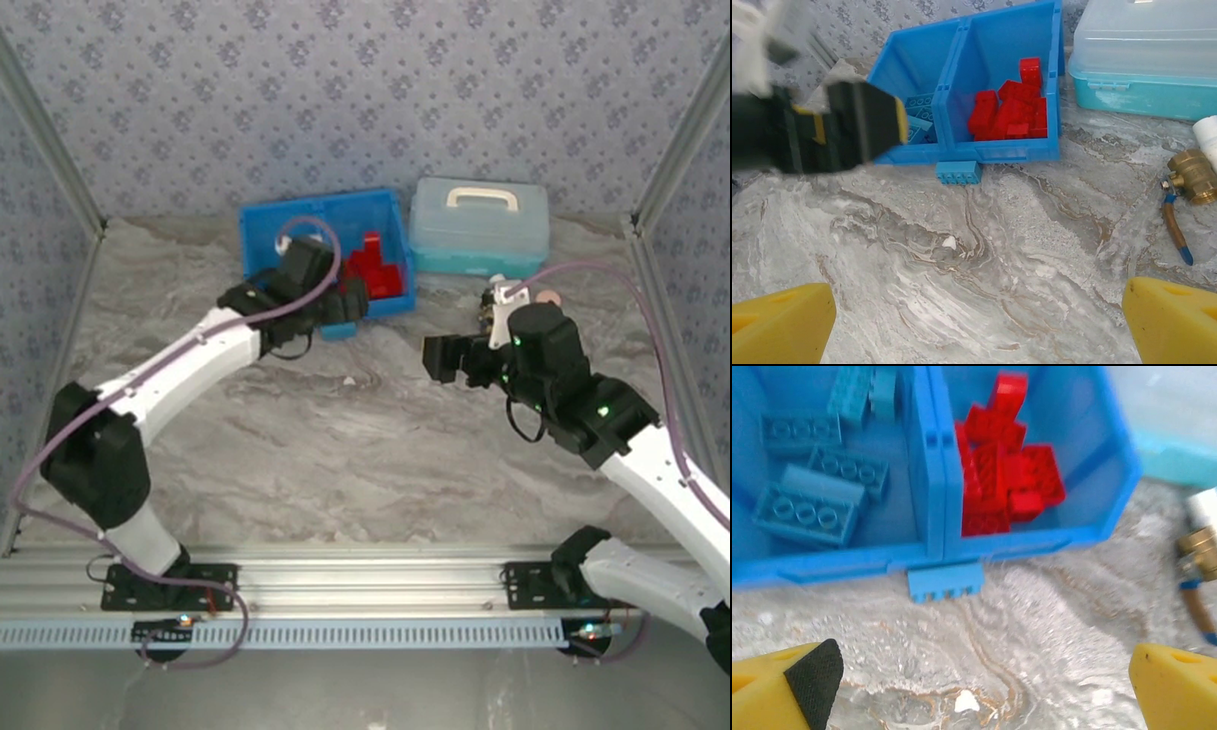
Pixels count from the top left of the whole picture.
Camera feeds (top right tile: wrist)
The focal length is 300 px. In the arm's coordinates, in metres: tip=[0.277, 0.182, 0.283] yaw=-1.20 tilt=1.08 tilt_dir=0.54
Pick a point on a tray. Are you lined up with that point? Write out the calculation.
Tray: pixel (1020, 148)
Where the gripper would land if lowered vertically: (1059, 359)
Error right in the picture ≈ -0.005 m
Error up in the picture ≈ 0.234 m
Picture right, in the arm's axes = (cos(yaw), sin(yaw)) = (cos(-1.20), sin(-1.20)) = (0.362, -0.932)
Picture up, in the arm's axes = (-sin(yaw), cos(yaw)) = (0.932, 0.362)
Move = error right · picture right + error up · picture up = -0.005 · (0.362, -0.932) + 0.234 · (0.932, 0.362) = (0.216, 0.089) m
Goal = tip + move = (0.277, 0.182) + (0.216, 0.089) = (0.493, 0.271) m
Length of the move = √(0.216² + 0.089²) = 0.234 m
Lined up (within 0.02 m)? 0.234 ≥ 0.02, so no
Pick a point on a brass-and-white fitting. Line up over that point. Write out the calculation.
Brass-and-white fitting: pixel (1190, 178)
Where the gripper would land if lowered vertically: (1059, 359)
Error right in the picture ≈ 0.174 m
Error up in the picture ≈ 0.164 m
Picture right, in the arm's axes = (cos(yaw), sin(yaw)) = (cos(-1.20), sin(-1.20)) = (0.362, -0.932)
Picture up, in the arm's axes = (-sin(yaw), cos(yaw)) = (0.932, 0.362)
Move = error right · picture right + error up · picture up = 0.174 · (0.362, -0.932) + 0.164 · (0.932, 0.362) = (0.216, -0.103) m
Goal = tip + move = (0.277, 0.182) + (0.216, -0.103) = (0.493, 0.079) m
Length of the move = √(0.216² + (-0.103)²) = 0.239 m
Lined up before the move (within 0.02 m)? 0.239 ≥ 0.02, so no
